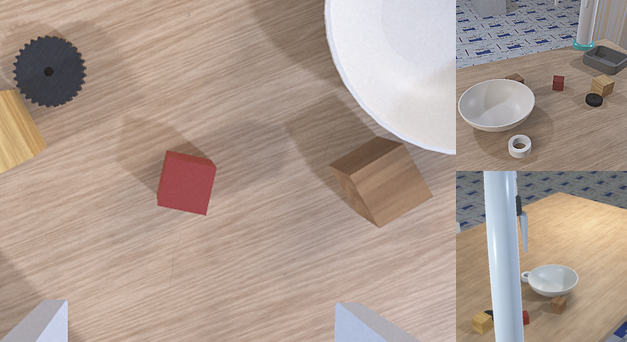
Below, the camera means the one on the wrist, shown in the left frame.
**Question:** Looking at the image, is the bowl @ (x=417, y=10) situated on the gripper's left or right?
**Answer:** Right, that's it.

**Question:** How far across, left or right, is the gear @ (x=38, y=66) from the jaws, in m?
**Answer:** 0.095 m to the left to line up with the gear @ (x=38, y=66).

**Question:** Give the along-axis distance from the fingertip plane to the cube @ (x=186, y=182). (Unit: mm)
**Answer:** 219 mm ahead.

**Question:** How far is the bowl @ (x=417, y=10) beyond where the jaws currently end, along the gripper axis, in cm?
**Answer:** Close to 24.8 cm.

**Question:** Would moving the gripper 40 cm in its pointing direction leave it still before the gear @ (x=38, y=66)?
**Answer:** No.

